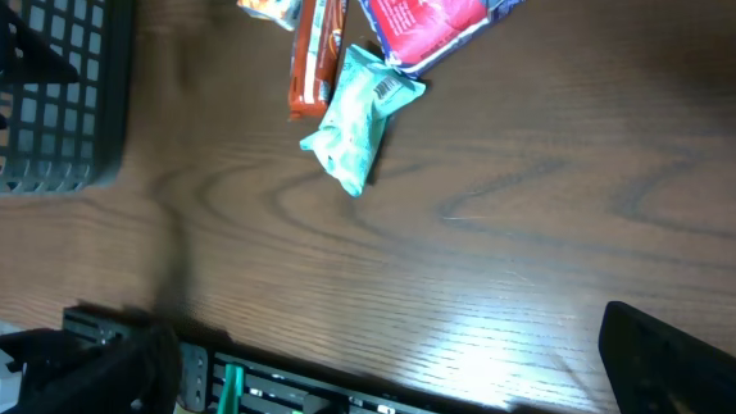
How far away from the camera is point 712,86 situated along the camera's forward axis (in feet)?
0.907

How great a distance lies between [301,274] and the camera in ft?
1.420

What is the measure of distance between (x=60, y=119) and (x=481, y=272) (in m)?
0.518

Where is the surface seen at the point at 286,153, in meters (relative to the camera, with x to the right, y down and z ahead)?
(-0.087, -0.058, 0.450)

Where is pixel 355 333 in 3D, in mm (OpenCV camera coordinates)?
(-11, 121, 400)

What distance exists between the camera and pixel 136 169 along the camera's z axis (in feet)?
1.873

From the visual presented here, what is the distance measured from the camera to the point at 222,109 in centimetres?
49.8

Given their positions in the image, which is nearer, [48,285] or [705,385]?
[705,385]

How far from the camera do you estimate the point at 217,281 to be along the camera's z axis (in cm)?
48.9

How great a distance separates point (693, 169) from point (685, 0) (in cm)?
12.2

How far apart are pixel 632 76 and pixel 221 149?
0.421m

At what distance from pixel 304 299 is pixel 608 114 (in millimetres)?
320

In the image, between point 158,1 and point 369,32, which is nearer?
point 369,32

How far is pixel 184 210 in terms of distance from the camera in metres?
0.521

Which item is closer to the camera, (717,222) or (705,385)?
(705,385)

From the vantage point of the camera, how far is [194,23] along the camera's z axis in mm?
532

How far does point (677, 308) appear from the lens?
0.922 ft

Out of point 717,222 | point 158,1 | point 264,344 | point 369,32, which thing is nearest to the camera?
point 717,222

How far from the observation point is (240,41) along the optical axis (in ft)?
1.609

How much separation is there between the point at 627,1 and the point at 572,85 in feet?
0.234

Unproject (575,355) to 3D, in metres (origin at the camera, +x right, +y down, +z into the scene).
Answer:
(0.156, 0.112, 0.310)

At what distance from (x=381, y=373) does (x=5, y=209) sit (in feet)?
2.471

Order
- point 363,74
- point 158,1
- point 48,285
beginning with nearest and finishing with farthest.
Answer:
point 363,74 → point 158,1 → point 48,285
